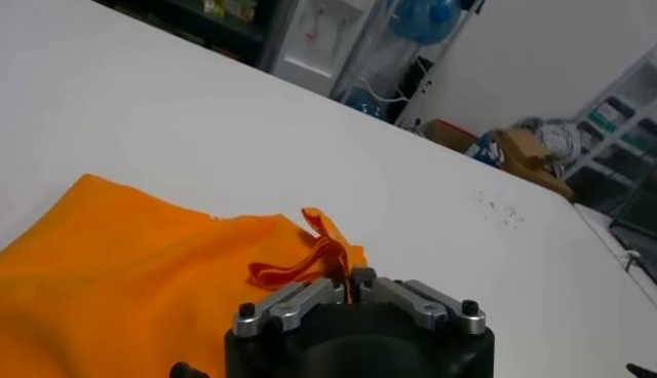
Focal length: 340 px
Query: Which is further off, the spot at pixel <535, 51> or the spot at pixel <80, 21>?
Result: the spot at pixel <535, 51>
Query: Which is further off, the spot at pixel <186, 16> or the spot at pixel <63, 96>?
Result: the spot at pixel <186, 16>
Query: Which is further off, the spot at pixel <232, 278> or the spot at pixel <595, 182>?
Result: the spot at pixel <595, 182>
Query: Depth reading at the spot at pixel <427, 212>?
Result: 19.8 in
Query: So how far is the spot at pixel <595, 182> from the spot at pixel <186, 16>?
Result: 106.2 in
